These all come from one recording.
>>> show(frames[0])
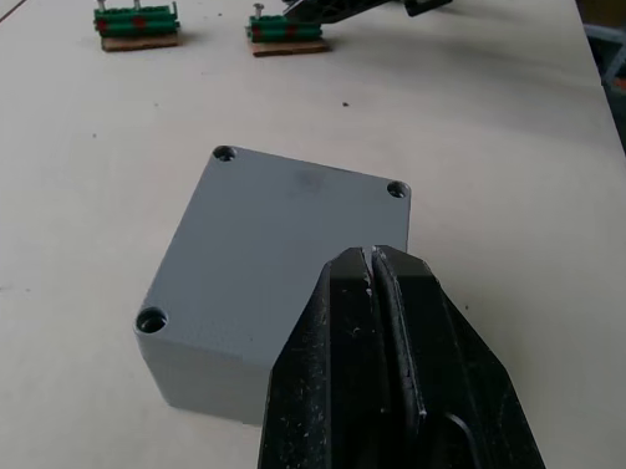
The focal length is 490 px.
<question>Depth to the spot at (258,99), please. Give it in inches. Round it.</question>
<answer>11 in</answer>
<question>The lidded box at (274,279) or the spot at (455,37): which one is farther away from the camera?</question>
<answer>the spot at (455,37)</answer>
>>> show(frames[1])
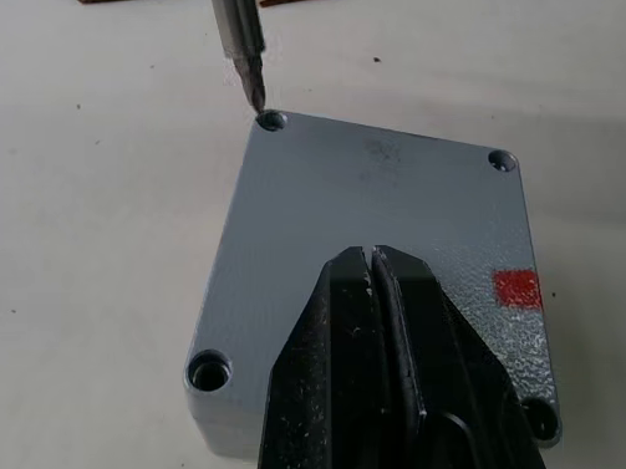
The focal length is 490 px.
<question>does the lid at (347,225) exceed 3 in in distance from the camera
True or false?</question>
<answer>true</answer>
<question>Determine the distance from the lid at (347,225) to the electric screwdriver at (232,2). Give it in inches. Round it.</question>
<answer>2 in</answer>
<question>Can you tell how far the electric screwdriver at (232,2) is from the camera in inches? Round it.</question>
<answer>4 in</answer>
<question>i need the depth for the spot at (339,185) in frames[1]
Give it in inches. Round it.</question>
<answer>5 in</answer>
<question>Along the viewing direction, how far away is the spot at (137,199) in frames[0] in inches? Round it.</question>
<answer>9 in</answer>
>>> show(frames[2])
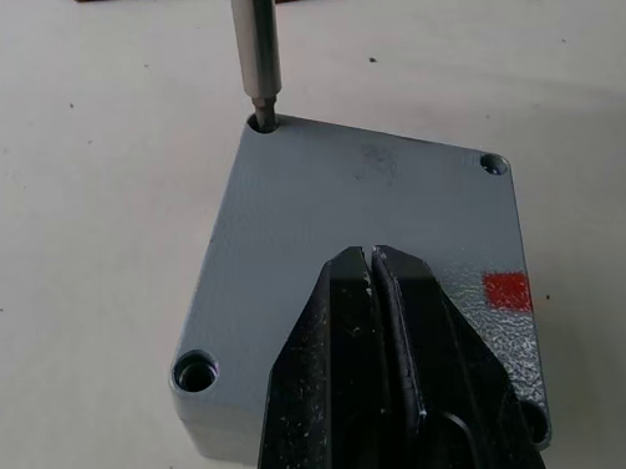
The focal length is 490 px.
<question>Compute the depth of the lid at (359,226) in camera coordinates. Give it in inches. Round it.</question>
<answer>4 in</answer>
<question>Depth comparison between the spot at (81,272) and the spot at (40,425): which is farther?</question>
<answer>the spot at (81,272)</answer>
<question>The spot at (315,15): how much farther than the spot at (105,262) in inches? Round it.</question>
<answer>4 in</answer>
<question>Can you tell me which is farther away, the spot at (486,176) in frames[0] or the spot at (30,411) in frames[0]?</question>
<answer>the spot at (486,176) in frames[0]</answer>
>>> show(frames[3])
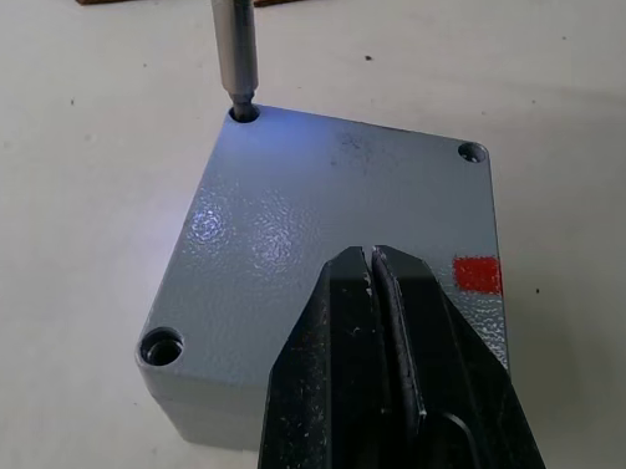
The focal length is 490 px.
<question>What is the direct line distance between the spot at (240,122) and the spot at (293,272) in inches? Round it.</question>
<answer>2 in</answer>
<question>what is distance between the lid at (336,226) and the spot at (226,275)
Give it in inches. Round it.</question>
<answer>1 in</answer>
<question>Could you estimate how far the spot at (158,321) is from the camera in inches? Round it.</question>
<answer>4 in</answer>
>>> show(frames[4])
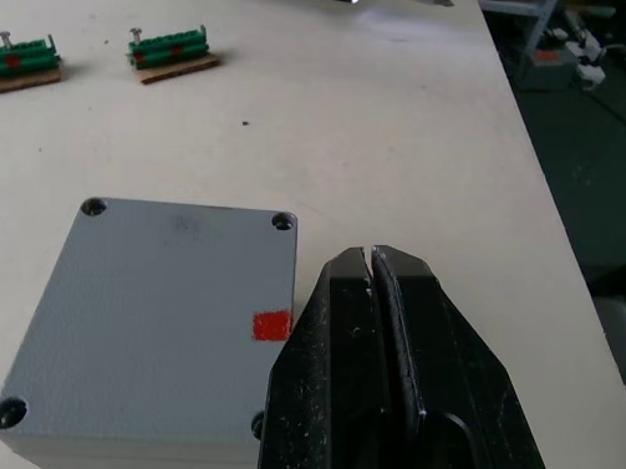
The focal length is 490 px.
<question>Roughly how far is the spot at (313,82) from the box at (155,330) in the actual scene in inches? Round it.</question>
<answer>8 in</answer>
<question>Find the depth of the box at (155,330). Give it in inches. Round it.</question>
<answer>5 in</answer>
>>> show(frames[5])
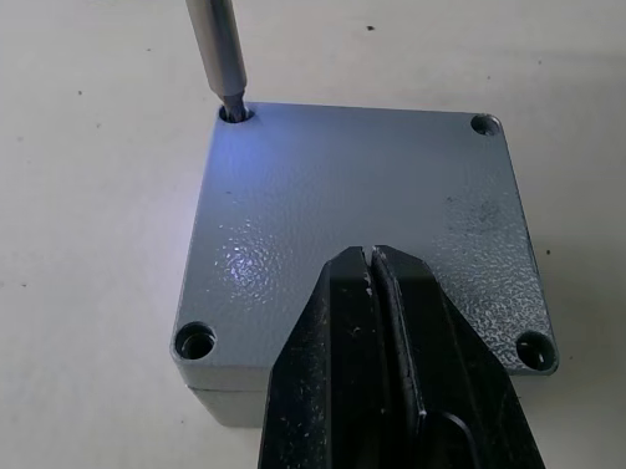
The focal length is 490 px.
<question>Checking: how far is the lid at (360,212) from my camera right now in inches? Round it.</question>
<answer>5 in</answer>
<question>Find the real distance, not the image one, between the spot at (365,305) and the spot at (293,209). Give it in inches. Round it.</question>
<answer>2 in</answer>
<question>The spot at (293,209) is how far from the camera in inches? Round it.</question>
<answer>5 in</answer>
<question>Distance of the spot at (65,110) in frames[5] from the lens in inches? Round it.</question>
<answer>8 in</answer>
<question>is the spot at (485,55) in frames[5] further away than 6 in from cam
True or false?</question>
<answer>true</answer>
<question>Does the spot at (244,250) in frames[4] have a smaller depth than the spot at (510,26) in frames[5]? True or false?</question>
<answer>true</answer>
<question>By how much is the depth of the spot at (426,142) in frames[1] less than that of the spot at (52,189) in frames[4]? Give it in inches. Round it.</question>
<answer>4 in</answer>
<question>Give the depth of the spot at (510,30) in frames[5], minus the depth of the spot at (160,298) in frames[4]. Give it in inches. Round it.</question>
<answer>4 in</answer>
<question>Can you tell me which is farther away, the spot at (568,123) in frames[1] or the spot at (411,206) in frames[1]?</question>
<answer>the spot at (568,123) in frames[1]</answer>
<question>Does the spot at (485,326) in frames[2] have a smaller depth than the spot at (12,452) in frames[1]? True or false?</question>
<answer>true</answer>
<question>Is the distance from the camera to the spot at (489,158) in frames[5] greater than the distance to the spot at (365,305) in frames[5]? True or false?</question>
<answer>true</answer>
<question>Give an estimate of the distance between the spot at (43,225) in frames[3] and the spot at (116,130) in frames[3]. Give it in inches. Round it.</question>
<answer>2 in</answer>
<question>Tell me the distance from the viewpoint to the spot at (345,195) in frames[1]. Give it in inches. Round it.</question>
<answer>5 in</answer>
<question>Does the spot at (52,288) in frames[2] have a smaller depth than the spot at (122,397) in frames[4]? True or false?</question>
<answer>false</answer>
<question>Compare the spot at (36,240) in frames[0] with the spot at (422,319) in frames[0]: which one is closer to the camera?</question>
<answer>the spot at (422,319) in frames[0]</answer>
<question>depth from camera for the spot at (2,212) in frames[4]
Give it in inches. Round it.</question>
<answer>9 in</answer>
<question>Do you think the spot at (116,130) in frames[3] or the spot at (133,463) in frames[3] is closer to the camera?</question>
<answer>the spot at (133,463) in frames[3]</answer>
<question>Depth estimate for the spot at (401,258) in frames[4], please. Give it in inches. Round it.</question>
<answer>3 in</answer>
